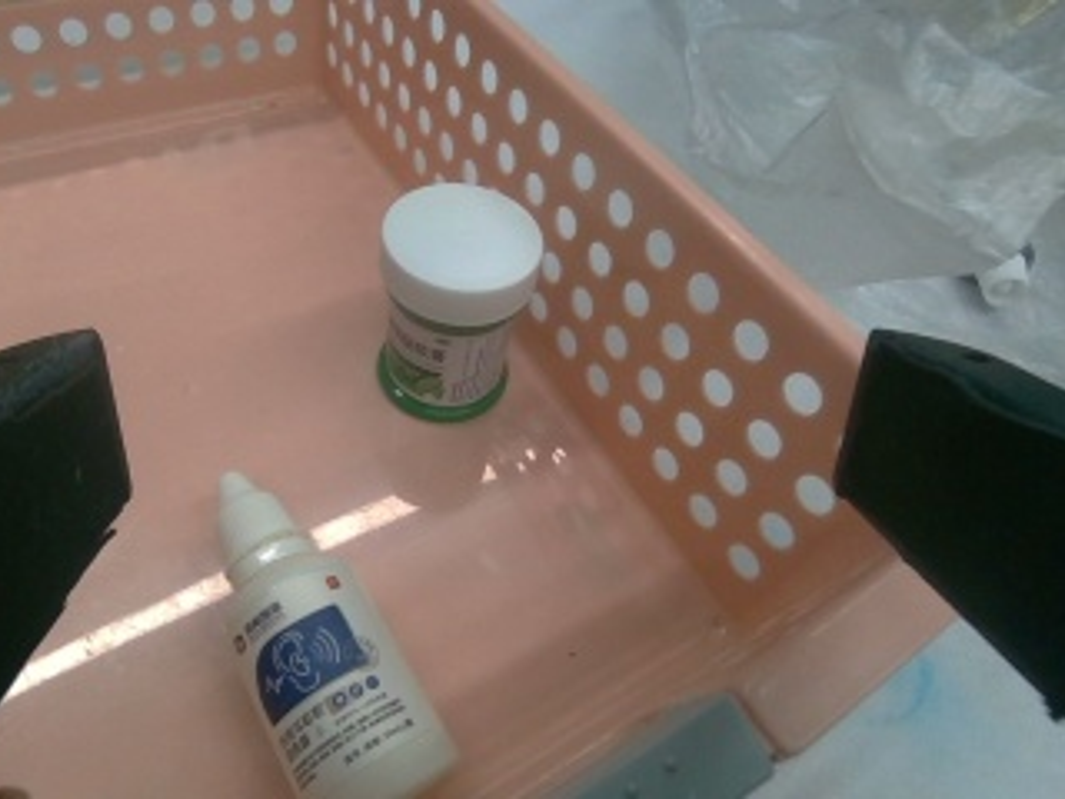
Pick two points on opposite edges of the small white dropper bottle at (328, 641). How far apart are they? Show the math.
Actual size ≈ 3.0 cm
Edge pixels: (243, 685), (380, 616)
Size in pixels = sqrt((380 - 243)^2 + (685 - 616)^2) = 153 px
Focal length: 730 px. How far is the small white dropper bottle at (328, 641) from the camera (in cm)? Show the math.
Depth = focal length * actual size / size in pixels = 730 * 3.0 / 153 = 14.3 cm
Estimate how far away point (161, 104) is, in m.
0.276
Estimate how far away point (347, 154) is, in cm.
28.0
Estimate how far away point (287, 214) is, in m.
0.257
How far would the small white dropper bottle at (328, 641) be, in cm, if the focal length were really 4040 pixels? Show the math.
Depth = focal length * actual size / size in pixels = 4040 * 3.0 / 153 = 79.2 cm
